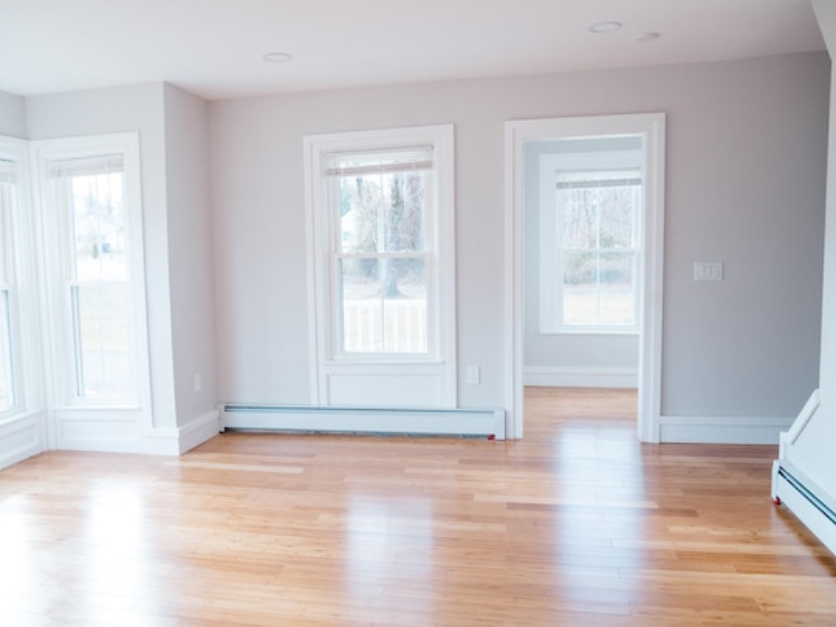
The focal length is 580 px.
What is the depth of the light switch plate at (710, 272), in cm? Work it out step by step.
Edges: (693, 271), (723, 271)
True size ≈ 19.5 cm
Size in the image = 723 - 693 = 30 px
Distance from the camera = focal length * true size / size in the image = 580 * 19.5 / 30 = 377.0 cm
